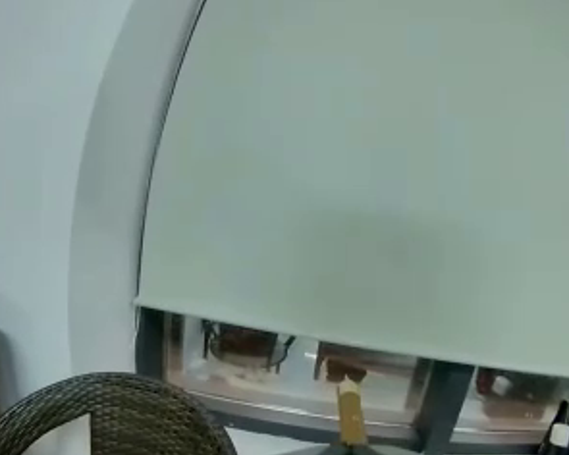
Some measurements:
Along the camera's viewing axis, the spot at (321, 415) is 32.9 inches out.
Of the spot at (137, 403) and the spot at (494, 411), the one with the larger depth is the spot at (494, 411).
In this image, the depth of the spot at (85, 166) is roughly 22.4 inches.
By my estimate, the spot at (272, 216) is 27.7 inches from the camera.
The depth of the spot at (485, 276) is 24.4 inches.
Measured from the camera, the spot at (118, 89) is 24.0 inches away.
